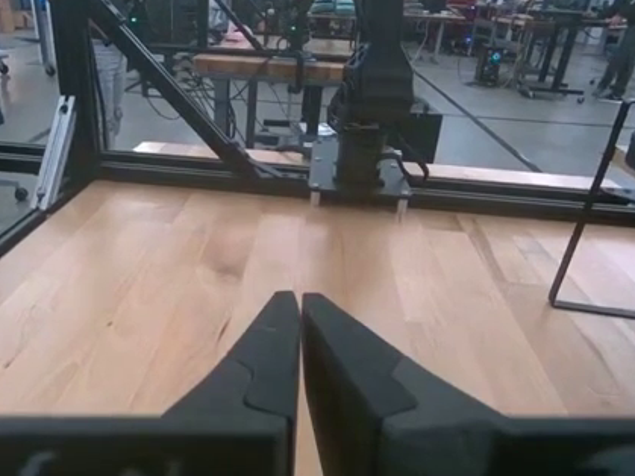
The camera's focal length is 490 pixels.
depth excess of the spot at pixel (559, 331) over the spot at pixel (246, 382): 36.4 centimetres.
depth excess of the spot at pixel (481, 65) over the spot at pixel (488, 175): 405.2 centimetres.
depth excess of the spot at pixel (566, 62) over the spot at pixel (335, 382): 464.4 centimetres.
distance from camera to the spot at pixel (488, 41): 480.0 centimetres.
line length the spot at pixel (246, 382) to the spot at pixel (335, 382): 2.5 centimetres.
